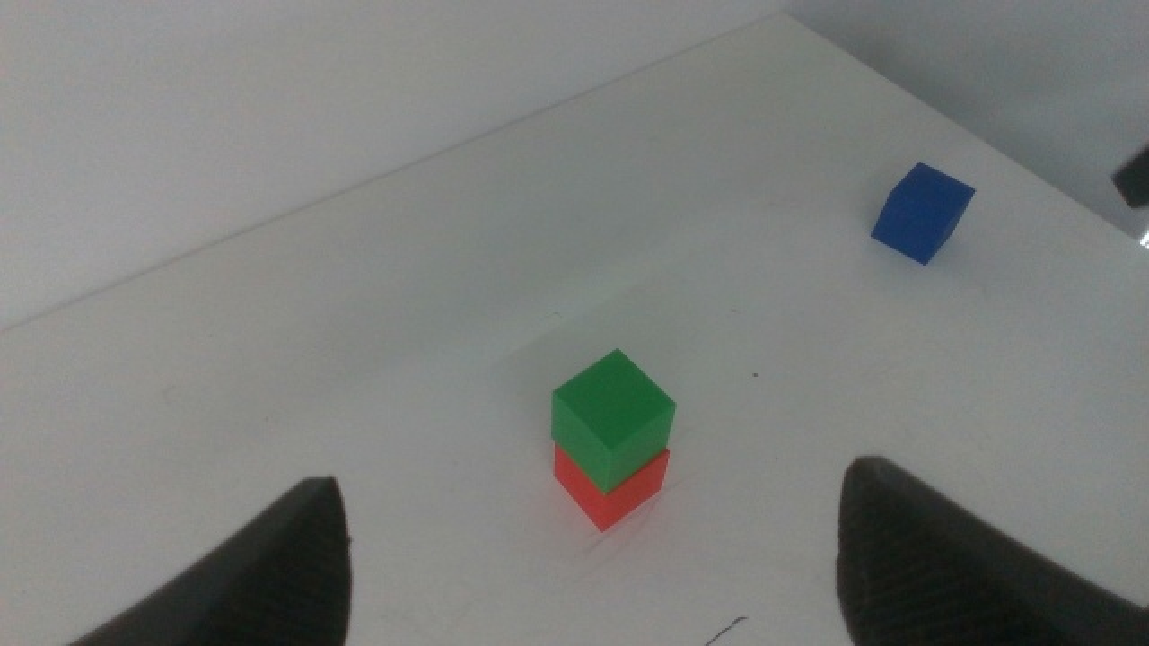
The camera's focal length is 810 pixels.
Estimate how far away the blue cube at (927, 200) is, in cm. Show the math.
Actual size ≈ 6.7 cm
Opposite edges: (901, 250), (942, 173)
Size in pixels = √((942 − 901)² + (250 − 173)²) = 87 px
Depth = focal length × actual size / size in pixels = 810 × 6.7 / 87 = 62.4 cm
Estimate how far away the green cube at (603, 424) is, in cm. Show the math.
Actual size ≈ 6.7 cm
Opposite edges: (569, 456), (651, 381)
Size in pixels = √((651 − 569)² + (456 − 381)²) = 111 px
Depth = focal length × actual size / size in pixels = 810 × 6.7 / 111 = 48.9 cm
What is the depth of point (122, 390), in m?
0.580
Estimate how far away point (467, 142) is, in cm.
77.0
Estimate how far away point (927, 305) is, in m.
0.642
